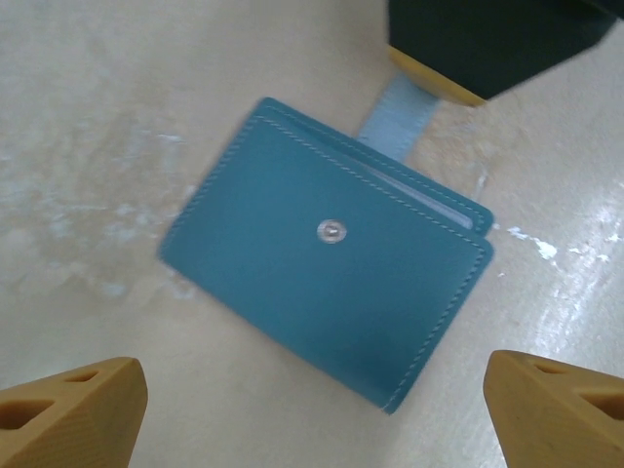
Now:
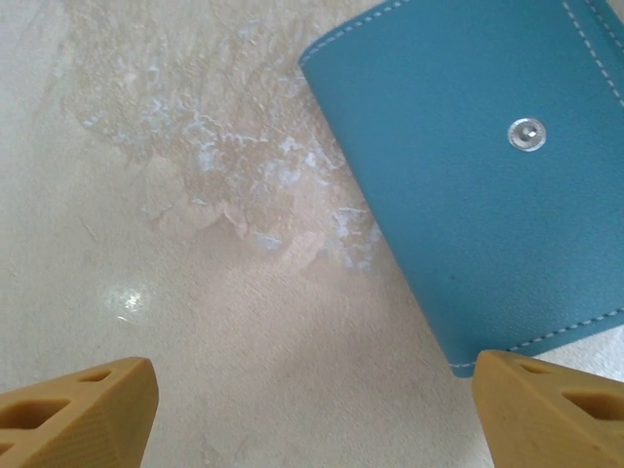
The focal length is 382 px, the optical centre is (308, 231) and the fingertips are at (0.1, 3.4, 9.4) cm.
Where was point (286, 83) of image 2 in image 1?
[117, 161]
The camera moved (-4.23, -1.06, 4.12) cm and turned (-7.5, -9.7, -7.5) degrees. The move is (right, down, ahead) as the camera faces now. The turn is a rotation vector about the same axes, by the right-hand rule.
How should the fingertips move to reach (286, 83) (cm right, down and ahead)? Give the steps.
In image 1: (117, 161)
Lens distortion: small
Without the rotation = (117, 161) rotated by (7.5, 9.7, 7.5) degrees = (200, 94)
Shift in x = 200 - 286 = -86 px
Pixels from centre = 200 - 308 = -108 px
Depth = (focal length · move right - pixels from centre · move ahead) / shift = (382 · (-4.23) - (-108) · 4.12) / (-86) = (-1615.86 - (-444.96)) / (-86) = -1170.9 / (-86) = 13.6 cm
Right of the camera = (x - centre x) · depth / focal length = (286 - 308) · 13.6 / 382 = -0.8 cm
Down from the camera = (y - centre y) · depth / focal length = (83 - 231) · 13.6 / 382 = -5.3 cm
Offset = (right, down, depth) - fingertips = (-0.8, -5.3, 13.6) - (0.1, 3.4, 9.4) = (-0.9, -8.7, 4.2) cm
Between the fingers? no
